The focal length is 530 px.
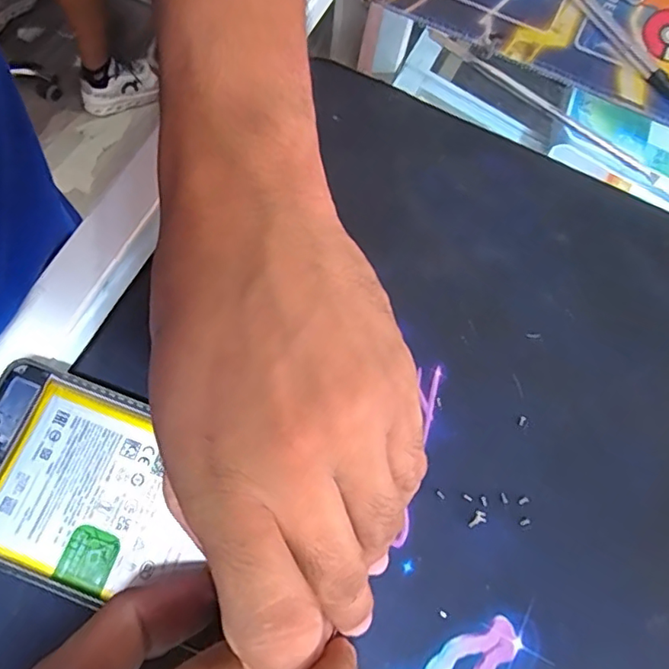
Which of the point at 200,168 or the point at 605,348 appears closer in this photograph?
the point at 200,168

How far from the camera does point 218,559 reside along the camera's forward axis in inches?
5.17

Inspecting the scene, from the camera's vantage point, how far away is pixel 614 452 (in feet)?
0.797

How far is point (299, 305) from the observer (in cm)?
14.8

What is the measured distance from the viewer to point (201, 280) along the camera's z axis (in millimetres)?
154

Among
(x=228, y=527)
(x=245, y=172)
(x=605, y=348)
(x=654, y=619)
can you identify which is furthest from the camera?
(x=605, y=348)

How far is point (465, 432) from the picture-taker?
238mm

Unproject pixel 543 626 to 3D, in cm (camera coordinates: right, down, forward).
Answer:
(8.1, 11.4, 21.8)

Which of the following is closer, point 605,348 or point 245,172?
point 245,172

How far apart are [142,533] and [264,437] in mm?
103

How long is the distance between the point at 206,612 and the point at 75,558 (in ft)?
0.185

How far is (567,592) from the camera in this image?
0.731ft

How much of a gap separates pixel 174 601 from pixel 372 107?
249mm

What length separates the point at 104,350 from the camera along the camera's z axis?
23.4 cm

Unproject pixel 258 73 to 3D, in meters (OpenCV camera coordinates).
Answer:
(-0.024, -0.084, 0.166)

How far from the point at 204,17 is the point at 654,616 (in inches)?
10.99

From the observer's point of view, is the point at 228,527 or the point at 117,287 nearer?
the point at 228,527

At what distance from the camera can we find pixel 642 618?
0.222m

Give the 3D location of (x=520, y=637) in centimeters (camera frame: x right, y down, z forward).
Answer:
(7.2, 11.7, 21.6)

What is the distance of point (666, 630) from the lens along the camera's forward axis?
22.2cm

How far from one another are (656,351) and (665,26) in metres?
0.204

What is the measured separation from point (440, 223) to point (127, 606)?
20.7 cm

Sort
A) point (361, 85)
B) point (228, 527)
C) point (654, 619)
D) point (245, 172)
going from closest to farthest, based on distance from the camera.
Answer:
1. point (228, 527)
2. point (245, 172)
3. point (654, 619)
4. point (361, 85)
